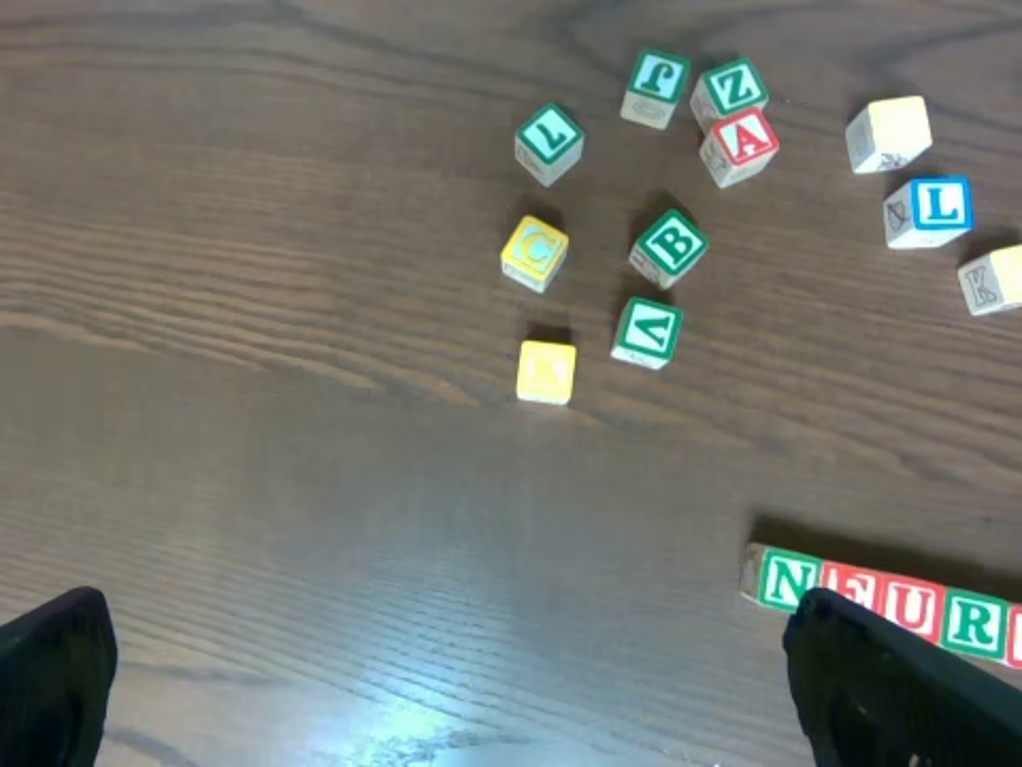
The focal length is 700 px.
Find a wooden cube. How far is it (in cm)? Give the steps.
Location: (1008, 278)
Opposite edges: (1000, 249), (1018, 306)
Span in pixels = √((1018 − 1000)² + (306 − 249)²) = 60 px
True span ≈ 3.2 cm
Distance from the camera = focal length × true span ÷ span in pixels = 700 × 3.2 ÷ 60 = 37.3 cm
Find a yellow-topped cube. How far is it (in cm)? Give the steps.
Location: (535, 248)
Opposite edges: (519, 280), (549, 226)
Span in pixels = √((549 − 519)² + (280 − 226)²) = 62 px
True span ≈ 3.5 cm
Distance from the camera = focal length × true span ÷ span in pixels = 700 × 3.5 ÷ 62 = 39.5 cm
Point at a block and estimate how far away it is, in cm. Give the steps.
Location: (891, 128)
Opposite edges: (883, 100), (893, 169)
Span in pixels = √((893 − 883)² + (169 − 100)²) = 70 px
True span ≈ 4.0 cm
Distance from the camera = focal length × true span ÷ span in pixels = 700 × 4.0 ÷ 70 = 40.0 cm
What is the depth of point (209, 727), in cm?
41.1
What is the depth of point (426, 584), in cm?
40.8
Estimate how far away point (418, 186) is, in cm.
44.3
